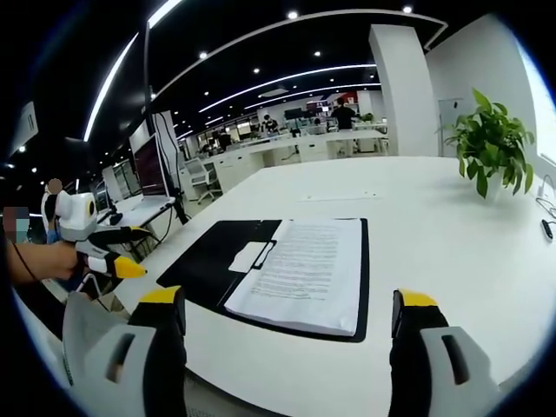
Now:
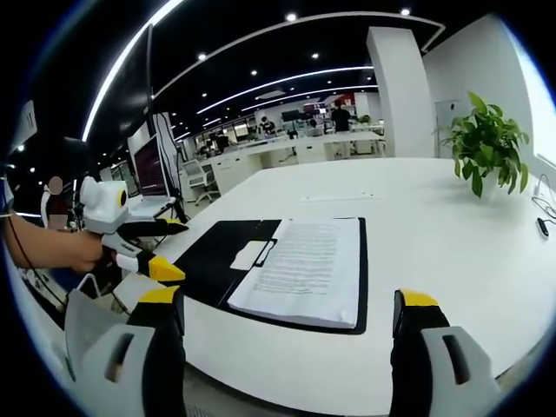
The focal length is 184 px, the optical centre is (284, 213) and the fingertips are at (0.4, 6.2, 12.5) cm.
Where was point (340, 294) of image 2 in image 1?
[340, 300]
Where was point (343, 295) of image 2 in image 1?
[343, 301]
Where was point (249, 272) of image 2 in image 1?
[247, 274]
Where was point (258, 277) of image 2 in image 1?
[256, 280]
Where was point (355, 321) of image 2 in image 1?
[355, 328]
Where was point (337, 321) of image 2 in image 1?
[336, 328]
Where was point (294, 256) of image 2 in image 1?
[293, 259]
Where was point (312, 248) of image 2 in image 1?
[312, 250]
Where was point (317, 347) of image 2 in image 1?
[315, 354]
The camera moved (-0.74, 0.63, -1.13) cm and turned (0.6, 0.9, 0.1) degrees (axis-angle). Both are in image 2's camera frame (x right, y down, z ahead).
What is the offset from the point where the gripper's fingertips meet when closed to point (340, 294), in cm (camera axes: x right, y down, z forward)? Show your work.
Match in image 1: (340, 300)
Lens distortion: too large to triangulate
Depth ≈ 25.4 cm
Right of the camera ≈ 8.6 cm
Down from the camera ≈ 12.6 cm
From the fingertips = (right, down, depth) - fingertips = (8.6, 12.6, 25.4) - (0.4, 6.2, 12.5) = (8.2, 6.4, 12.9) cm
Between the fingers? no
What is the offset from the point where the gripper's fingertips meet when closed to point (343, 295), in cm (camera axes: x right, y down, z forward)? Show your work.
Match in image 1: (343, 301)
Lens distortion: too large to triangulate
Depth ≈ 25.1 cm
Right of the camera ≈ 9.0 cm
Down from the camera ≈ 12.7 cm
From the fingertips = (right, down, depth) - fingertips = (9.0, 12.7, 25.1) - (0.4, 6.2, 12.5) = (8.6, 6.5, 12.6) cm
Between the fingers? no
